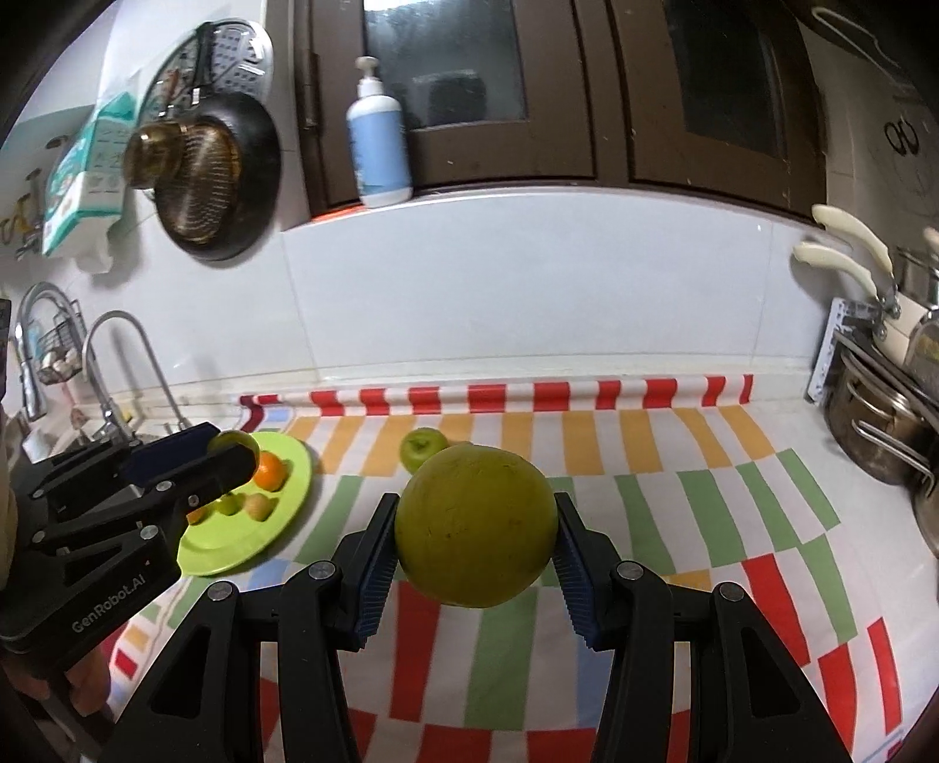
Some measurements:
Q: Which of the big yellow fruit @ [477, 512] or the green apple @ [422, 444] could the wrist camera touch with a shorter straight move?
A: The big yellow fruit.
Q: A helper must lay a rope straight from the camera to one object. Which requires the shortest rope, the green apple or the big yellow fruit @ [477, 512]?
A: The big yellow fruit.
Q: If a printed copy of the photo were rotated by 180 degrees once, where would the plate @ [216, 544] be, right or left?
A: Right.
